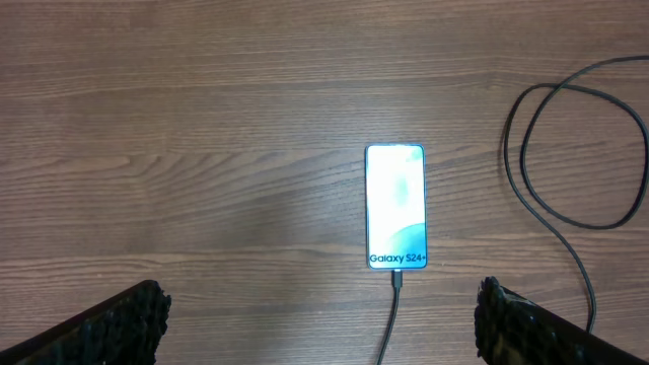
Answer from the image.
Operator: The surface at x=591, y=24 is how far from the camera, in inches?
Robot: 18.2 inches
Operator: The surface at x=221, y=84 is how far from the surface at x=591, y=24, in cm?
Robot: 52.3 centimeters
